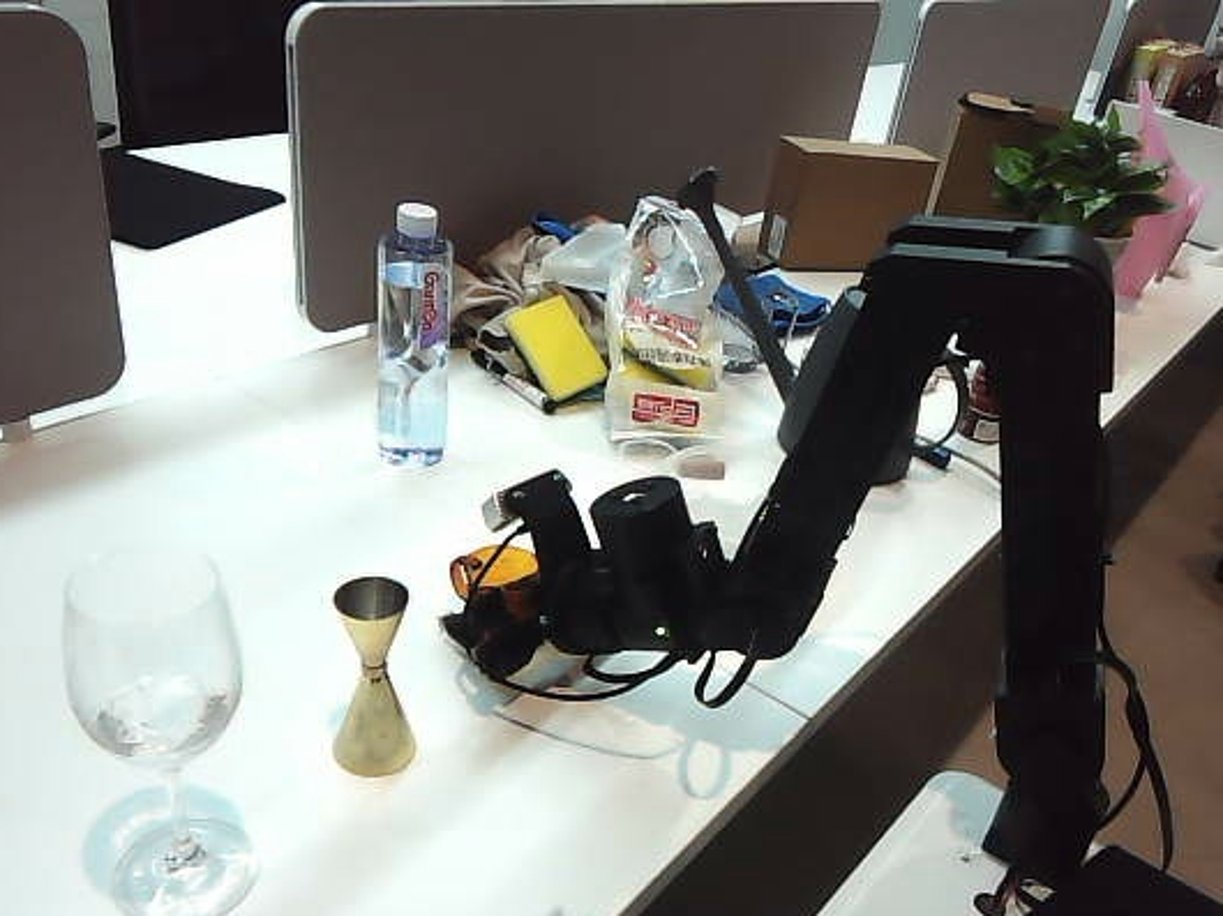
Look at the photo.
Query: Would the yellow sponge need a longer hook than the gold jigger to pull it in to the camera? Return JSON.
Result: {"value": "yes"}
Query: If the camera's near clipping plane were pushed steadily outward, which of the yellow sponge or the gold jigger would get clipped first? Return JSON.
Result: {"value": "the gold jigger"}
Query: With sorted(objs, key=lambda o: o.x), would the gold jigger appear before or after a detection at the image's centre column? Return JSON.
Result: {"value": "before"}
